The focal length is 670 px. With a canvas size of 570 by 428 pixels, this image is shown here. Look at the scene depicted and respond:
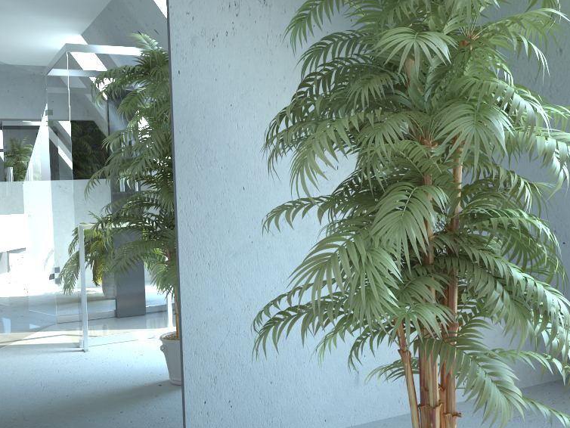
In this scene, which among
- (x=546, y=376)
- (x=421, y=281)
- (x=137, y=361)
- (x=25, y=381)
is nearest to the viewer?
(x=421, y=281)

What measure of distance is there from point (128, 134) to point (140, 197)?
0.81ft

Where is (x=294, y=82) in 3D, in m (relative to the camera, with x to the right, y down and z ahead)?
(0.04, -0.56, 2.84)

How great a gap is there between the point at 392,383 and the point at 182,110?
157 cm

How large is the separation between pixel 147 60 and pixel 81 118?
344 mm

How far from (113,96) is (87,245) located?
1.86 ft

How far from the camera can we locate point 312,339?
2.91 metres

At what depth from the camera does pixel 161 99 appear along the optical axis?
2.59 m

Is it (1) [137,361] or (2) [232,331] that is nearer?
(1) [137,361]

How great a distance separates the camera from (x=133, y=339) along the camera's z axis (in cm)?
256

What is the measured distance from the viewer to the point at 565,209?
286 cm

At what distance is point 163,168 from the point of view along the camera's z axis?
260 cm

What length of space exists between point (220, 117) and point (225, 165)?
0.20m

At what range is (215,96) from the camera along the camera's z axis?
2674mm

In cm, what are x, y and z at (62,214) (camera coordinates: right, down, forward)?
(-81, 0, 243)

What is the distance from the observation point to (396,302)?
63.8 inches

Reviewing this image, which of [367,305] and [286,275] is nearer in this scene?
[367,305]

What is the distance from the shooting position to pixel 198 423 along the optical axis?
2674 mm

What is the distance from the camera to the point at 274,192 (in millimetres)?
2809

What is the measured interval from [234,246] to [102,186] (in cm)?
58

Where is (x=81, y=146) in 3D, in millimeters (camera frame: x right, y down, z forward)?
(-753, -250, 2453)

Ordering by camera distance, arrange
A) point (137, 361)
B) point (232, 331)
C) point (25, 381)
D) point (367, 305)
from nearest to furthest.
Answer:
point (367, 305) → point (25, 381) → point (137, 361) → point (232, 331)

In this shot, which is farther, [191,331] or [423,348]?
[191,331]
